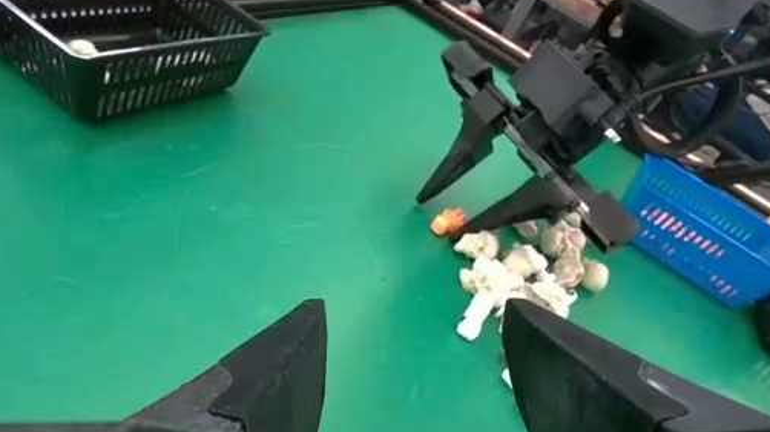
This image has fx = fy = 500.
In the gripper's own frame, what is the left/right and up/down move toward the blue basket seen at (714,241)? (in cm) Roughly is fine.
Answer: Right: 29 centimetres, down: 10 centimetres
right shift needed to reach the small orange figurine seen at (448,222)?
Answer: Yes
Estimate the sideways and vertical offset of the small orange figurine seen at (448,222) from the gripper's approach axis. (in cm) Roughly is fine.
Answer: Right: 5 centimetres, down: 6 centimetres
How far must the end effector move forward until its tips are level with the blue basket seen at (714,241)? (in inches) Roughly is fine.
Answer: 12 inches
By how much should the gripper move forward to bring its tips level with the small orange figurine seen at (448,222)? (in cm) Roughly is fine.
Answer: 23 centimetres
